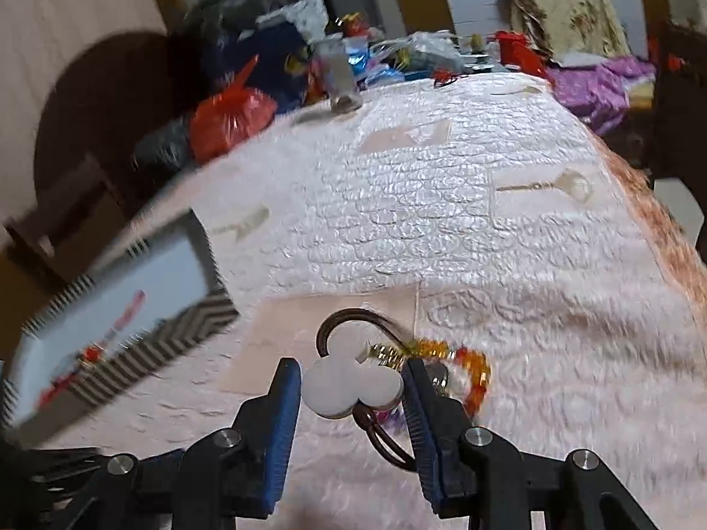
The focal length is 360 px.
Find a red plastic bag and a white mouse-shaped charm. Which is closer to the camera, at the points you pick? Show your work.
Red plastic bag: pixel (231, 116), depth ~ 75.5 cm
White mouse-shaped charm: pixel (335, 381), depth ~ 11.9 cm
Compare the depths: 11.9 < 75.5
Closer to the camera: white mouse-shaped charm
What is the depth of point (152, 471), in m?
0.068
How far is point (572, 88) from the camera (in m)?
1.474
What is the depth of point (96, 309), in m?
0.409
